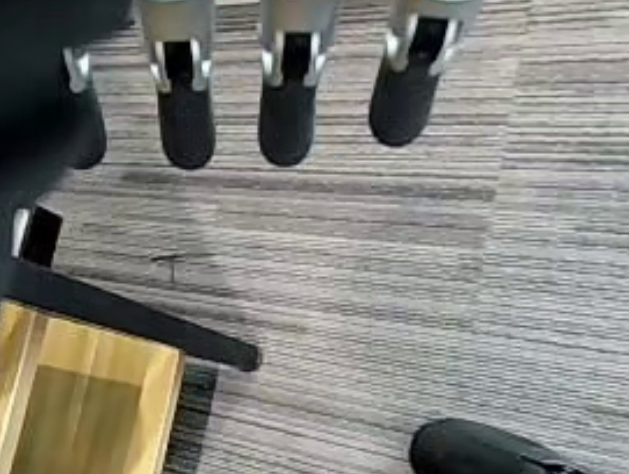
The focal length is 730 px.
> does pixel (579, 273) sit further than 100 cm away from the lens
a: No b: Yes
a: No
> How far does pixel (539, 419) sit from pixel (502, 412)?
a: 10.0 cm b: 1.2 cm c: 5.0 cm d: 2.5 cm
d: 2.5 cm
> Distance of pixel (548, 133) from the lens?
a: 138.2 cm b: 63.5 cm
b: 63.5 cm
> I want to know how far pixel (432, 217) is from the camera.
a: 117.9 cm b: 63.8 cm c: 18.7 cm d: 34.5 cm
b: 63.8 cm
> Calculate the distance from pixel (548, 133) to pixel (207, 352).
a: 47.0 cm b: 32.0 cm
b: 32.0 cm
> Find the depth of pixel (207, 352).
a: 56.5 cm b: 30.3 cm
a: 56.5 cm
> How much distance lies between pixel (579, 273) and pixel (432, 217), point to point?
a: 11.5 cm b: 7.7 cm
a: 11.5 cm
